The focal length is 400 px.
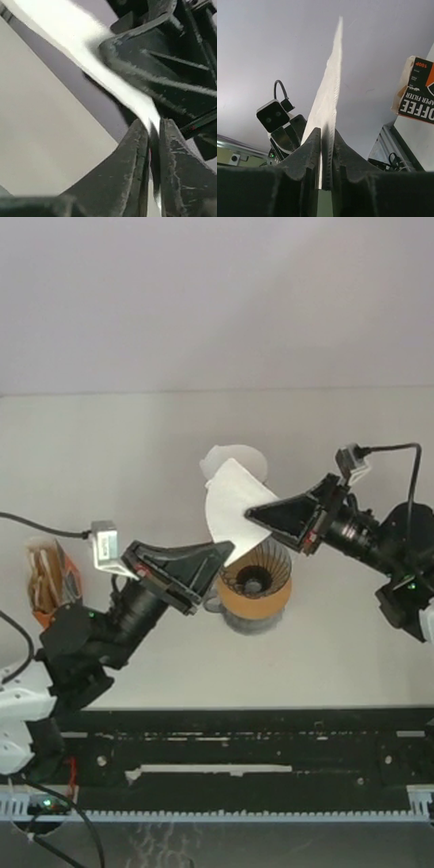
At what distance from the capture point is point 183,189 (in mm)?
83

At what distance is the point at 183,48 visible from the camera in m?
0.247

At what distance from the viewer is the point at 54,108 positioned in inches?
30.29

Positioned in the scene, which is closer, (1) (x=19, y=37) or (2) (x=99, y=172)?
(2) (x=99, y=172)

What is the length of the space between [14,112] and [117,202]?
24.49 inches

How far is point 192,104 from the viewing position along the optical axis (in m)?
0.216

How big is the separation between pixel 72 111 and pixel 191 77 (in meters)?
0.587

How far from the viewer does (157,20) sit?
236mm

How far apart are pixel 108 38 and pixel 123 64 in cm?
1.5

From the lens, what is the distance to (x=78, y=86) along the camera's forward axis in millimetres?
892

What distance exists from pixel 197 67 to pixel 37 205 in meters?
0.204

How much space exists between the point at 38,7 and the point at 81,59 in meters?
0.029

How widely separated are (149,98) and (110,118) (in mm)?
657

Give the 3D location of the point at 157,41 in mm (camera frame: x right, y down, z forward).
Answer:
(29, -40, 231)

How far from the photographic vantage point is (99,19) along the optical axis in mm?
869

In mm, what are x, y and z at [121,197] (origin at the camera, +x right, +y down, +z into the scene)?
(3, 18, 80)

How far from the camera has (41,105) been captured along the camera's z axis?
74.6 cm

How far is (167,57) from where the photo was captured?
8.62 inches

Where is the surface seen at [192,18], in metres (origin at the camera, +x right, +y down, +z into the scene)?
(0.059, -0.063, 0.269)
